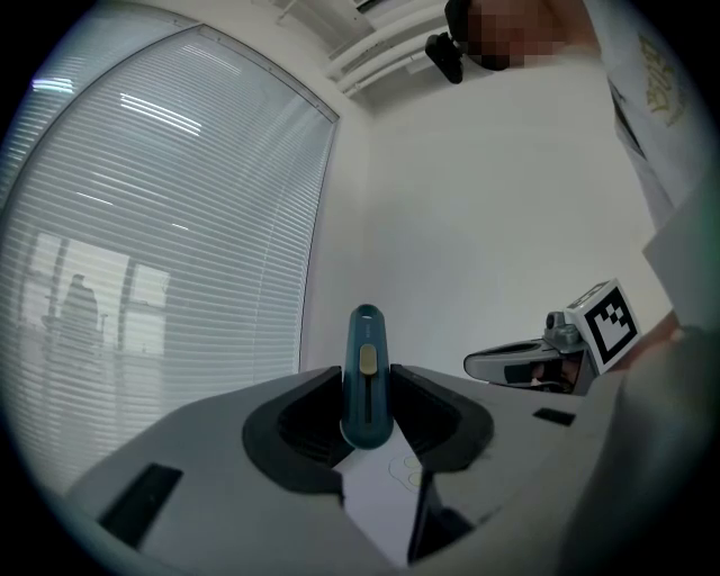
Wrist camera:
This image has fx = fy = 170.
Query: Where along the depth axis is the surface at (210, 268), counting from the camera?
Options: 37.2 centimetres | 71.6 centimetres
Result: 37.2 centimetres
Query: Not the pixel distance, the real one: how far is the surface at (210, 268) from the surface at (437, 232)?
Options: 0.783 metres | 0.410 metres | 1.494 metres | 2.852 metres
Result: 0.783 metres
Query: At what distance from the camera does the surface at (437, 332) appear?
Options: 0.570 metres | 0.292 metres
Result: 0.570 metres
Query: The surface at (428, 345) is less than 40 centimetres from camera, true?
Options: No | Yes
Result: No
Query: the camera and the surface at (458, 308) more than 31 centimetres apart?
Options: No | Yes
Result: Yes
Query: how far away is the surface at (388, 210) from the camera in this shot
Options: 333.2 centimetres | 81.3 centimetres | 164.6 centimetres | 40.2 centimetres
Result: 81.3 centimetres
